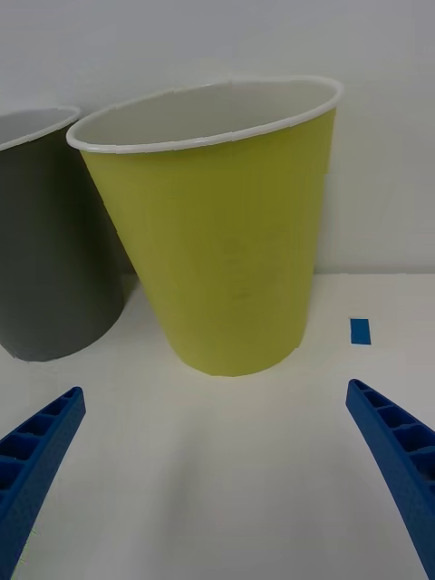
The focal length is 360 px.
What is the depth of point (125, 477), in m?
0.29
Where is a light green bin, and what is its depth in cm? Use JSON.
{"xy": [227, 227], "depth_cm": 23.6}
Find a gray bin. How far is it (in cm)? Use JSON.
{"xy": [45, 245], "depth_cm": 32.8}
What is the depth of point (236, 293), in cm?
27.9
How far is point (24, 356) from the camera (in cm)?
40.3
